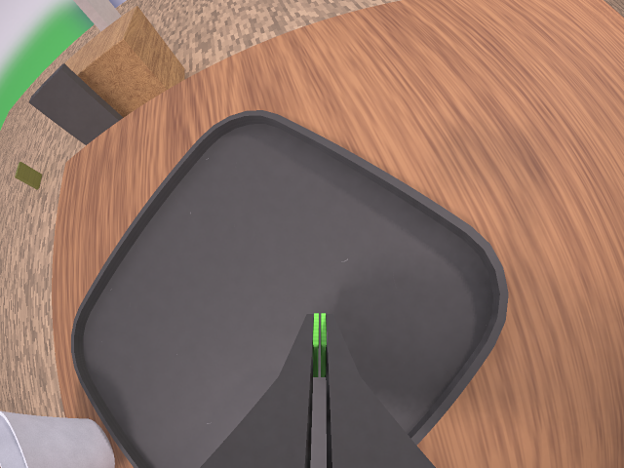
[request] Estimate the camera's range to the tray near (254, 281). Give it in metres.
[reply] 0.164 metres.
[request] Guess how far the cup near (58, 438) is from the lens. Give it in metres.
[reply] 0.113 metres.
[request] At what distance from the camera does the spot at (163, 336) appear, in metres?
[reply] 0.166 metres.
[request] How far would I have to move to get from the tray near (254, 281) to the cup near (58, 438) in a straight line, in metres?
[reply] 0.181 metres.
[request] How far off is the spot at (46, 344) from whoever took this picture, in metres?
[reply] 1.080 metres.
